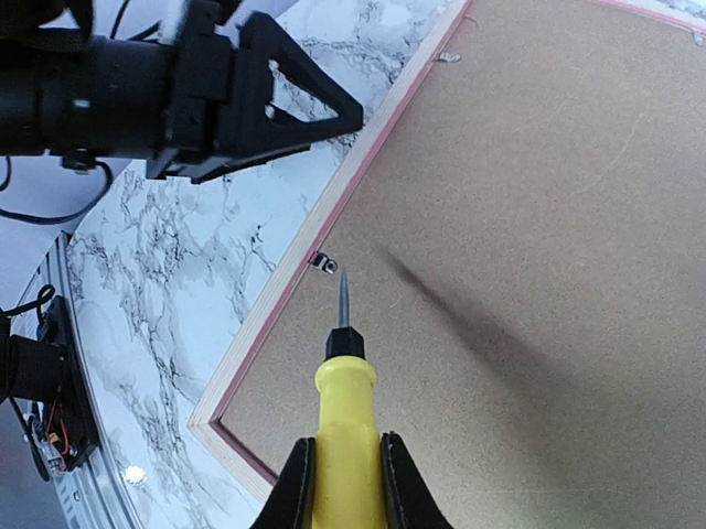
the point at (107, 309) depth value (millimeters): 316
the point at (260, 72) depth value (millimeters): 142
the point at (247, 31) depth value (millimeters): 137
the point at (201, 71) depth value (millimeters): 128
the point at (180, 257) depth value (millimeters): 294
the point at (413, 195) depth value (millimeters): 214
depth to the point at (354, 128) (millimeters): 186
